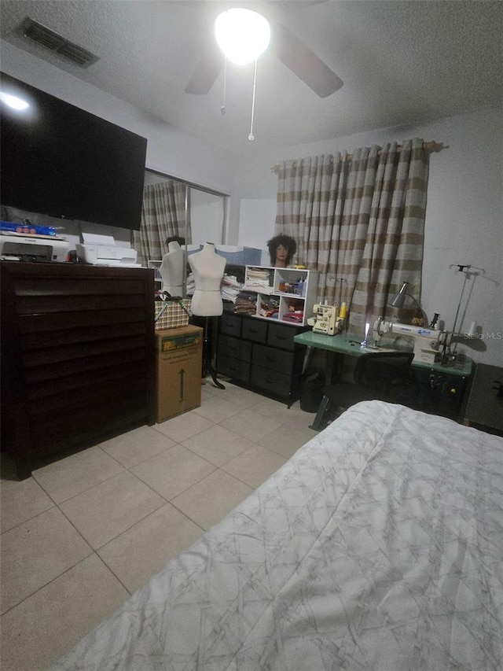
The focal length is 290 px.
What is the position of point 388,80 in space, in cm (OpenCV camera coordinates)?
(93, -173, 195)

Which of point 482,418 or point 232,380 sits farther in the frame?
point 232,380

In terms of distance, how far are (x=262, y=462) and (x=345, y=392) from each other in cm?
81

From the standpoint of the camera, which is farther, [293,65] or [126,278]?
[126,278]

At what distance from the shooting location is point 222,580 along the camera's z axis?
0.60 meters

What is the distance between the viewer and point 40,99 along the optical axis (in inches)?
71.5

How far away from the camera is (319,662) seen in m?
0.48

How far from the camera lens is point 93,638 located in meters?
0.50

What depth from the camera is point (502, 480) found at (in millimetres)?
951

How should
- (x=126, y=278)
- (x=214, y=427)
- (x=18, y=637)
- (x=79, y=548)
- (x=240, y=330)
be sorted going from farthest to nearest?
1. (x=240, y=330)
2. (x=214, y=427)
3. (x=126, y=278)
4. (x=79, y=548)
5. (x=18, y=637)

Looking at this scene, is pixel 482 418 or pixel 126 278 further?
pixel 126 278

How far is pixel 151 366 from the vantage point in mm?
2273

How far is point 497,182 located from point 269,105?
6.19ft

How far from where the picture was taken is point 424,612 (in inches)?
22.1

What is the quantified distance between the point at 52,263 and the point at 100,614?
1.67m

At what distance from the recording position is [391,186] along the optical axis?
255cm

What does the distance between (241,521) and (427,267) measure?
2.65 meters

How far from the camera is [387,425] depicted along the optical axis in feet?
4.12

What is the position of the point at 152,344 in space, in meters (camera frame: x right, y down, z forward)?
(-0.78, 0.07, 2.24)

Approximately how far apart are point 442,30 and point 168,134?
2276mm

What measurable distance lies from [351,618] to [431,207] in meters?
2.89

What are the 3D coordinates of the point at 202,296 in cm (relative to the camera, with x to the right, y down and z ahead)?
(-49, -39, 288)

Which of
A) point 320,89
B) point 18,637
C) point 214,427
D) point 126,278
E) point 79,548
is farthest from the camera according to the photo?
point 214,427
